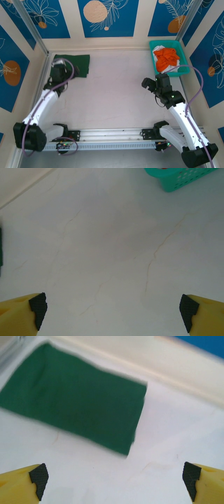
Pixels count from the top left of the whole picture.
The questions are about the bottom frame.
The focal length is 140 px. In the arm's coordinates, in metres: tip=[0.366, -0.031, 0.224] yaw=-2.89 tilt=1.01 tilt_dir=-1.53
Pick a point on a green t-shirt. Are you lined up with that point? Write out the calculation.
Green t-shirt: at (77, 408)
Where the gripper would land if lowered straight down: (81, 489)
Offset right in the picture ≈ -0.029 m
Offset up in the picture ≈ 0.176 m
Picture right, in the arm's axes = (cos(yaw), sin(yaw)) = (cos(-2.89), sin(-2.89)) = (-0.969, -0.249)
Picture up, in the arm's axes = (-sin(yaw), cos(yaw)) = (0.249, -0.969)
Move = offset right × picture right + offset up × picture up = -0.029 × (-0.969, -0.249) + 0.176 × (0.249, -0.969) = (0.072, -0.163) m
Target = tip + move = (0.366, -0.031) + (0.072, -0.163) = (0.438, -0.194) m
Distance to move = √(0.072² + (-0.163)²) = 0.178 m
Lined up (within 0.02 m)? 0.178 ≥ 0.02, so no
